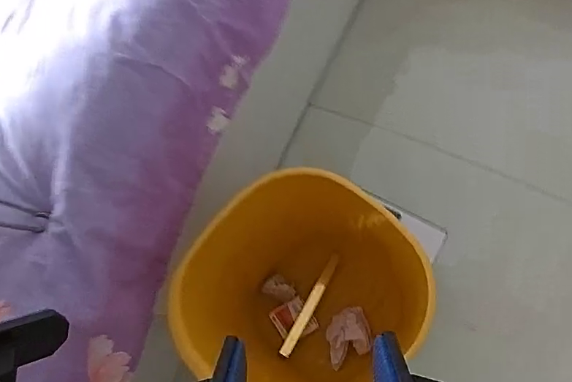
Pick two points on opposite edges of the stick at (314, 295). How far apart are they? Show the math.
True size ~ 14.7 cm
Edges: (283, 355), (337, 254)
Size in the image = sqrt((337 - 283)**2 + (355 - 254)**2) = 115 px
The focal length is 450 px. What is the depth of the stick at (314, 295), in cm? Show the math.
Distance from the camera = focal length * true size / size in the image = 450 * 14.7 / 115 = 57.5 cm
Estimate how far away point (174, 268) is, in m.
0.512
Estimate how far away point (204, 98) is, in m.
0.411
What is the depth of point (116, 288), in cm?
37.4
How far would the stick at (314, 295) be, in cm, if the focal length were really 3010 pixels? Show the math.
Distance from the camera = focal length * true size / size in the image = 3010 * 14.7 / 115 = 384.8 cm
